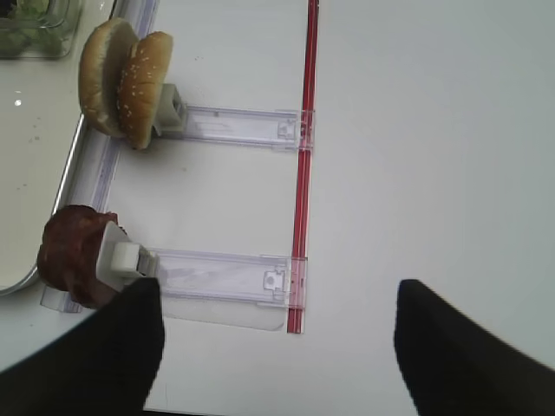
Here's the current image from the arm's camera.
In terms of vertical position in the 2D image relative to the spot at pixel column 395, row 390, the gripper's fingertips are further up.
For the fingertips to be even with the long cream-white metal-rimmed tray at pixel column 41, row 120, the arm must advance 272 mm.
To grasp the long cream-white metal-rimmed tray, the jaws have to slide left.
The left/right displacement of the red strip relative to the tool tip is 22 mm right.
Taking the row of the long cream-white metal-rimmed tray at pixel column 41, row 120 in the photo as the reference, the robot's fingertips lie below it.
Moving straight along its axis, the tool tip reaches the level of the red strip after 238 mm.
